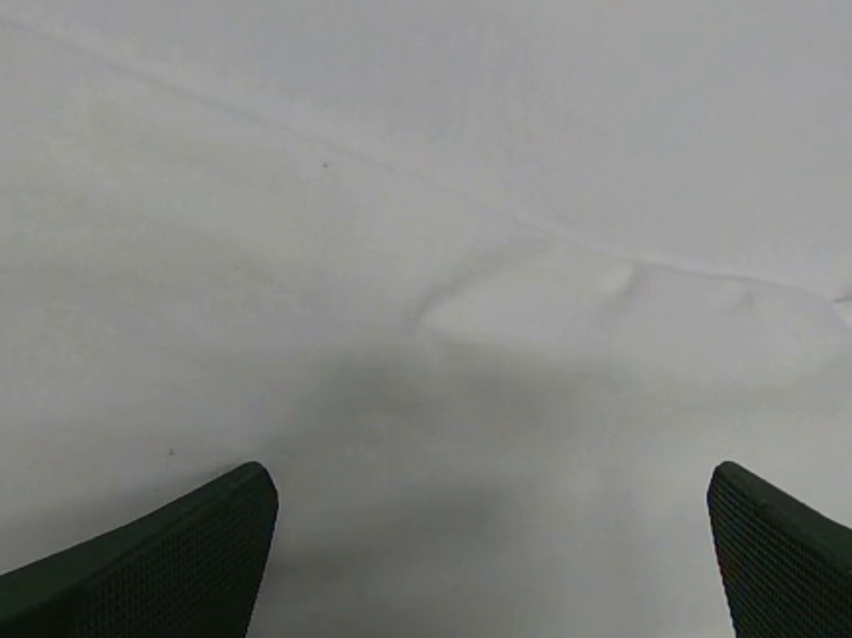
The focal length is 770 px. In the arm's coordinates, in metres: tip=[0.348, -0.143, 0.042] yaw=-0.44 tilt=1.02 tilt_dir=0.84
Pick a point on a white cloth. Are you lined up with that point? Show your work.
White cloth: pixel (489, 220)
Spot straight below the gripper: (437, 477)
Error right in the image ~ 0.011 m
Error up in the image ~ 0.061 m
Image right, in the arm's axes = (cos(yaw), sin(yaw)) = (cos(-0.44), sin(-0.44)) = (0.905, -0.426)
Image up, in the arm's axes = (-sin(yaw), cos(yaw)) = (0.426, 0.905)
Move = error right * image right + error up * image up = 0.011 * (0.905, -0.426) + 0.061 * (0.426, 0.905) = (0.036, 0.051) m
Goal = tip + move = (0.348, -0.143) + (0.036, 0.051) = (0.384, -0.092) m
Length of the move = sqrt(0.036**2 + 0.051**2) = 0.062 m
Lined up (within 0.02 m)? 0.062 >= 0.02, so no
